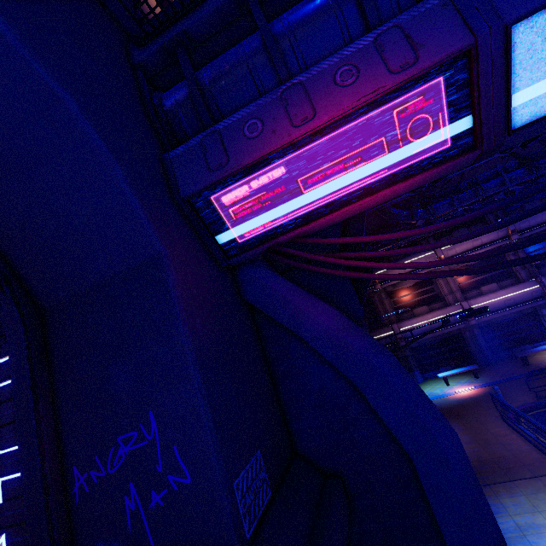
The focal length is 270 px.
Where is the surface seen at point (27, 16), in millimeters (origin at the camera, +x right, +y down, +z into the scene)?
(-2837, -2966, 3158)

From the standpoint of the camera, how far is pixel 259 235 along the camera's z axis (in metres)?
5.17

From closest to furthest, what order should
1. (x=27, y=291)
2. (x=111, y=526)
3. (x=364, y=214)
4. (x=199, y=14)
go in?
(x=111, y=526) < (x=27, y=291) < (x=199, y=14) < (x=364, y=214)

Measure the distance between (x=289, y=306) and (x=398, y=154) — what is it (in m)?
3.25

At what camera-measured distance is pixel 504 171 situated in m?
14.6

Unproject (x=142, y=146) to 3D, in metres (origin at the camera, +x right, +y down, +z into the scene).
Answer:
(-2.11, -2.04, 4.41)

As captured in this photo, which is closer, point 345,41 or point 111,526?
point 111,526

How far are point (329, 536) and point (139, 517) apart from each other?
8.33 ft

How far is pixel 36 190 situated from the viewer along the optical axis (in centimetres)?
386

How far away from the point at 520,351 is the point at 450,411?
369 inches

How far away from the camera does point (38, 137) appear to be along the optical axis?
353 cm

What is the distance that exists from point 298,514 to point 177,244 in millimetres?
4388

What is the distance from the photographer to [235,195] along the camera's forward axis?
15.5 ft

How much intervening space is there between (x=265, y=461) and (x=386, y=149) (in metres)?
5.23

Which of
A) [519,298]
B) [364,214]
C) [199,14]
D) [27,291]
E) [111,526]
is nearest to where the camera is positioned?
[111,526]

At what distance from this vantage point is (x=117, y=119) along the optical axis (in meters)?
4.04

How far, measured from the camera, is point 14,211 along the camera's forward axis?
4016 millimetres

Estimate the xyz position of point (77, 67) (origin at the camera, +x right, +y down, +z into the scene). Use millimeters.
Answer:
(-2611, -2736, 3641)

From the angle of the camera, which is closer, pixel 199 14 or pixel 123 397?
pixel 123 397

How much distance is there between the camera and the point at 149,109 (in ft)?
16.3

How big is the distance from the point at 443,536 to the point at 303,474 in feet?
7.38

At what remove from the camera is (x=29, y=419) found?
3.93 metres

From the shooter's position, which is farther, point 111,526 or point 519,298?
point 519,298
